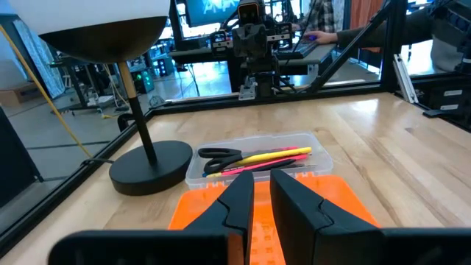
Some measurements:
if the hand moves 30 inches straight ahead, does it still fall short of the black-handled scissors
(1) No (2) Yes
1
How far should you strafe to line up with the black-handled scissors?
(1) left 1.3 inches (2) right 1.3 inches
1
